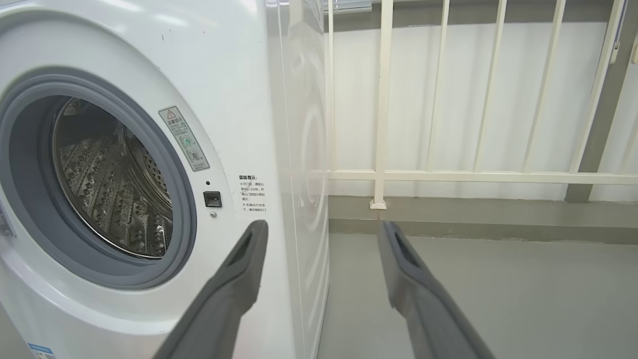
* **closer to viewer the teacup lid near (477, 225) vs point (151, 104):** Not in frame
* **point (547, 183) observed depth:** 1329 mm
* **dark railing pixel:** Not in this picture
